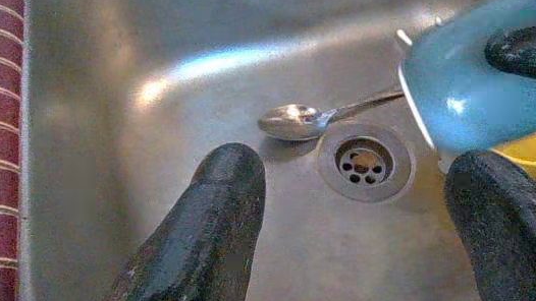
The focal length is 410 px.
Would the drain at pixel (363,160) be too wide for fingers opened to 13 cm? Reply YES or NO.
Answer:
NO
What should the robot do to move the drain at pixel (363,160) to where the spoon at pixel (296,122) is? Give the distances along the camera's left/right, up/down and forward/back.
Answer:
Left by 5.9 cm / up by 3.3 cm / back by 1.1 cm
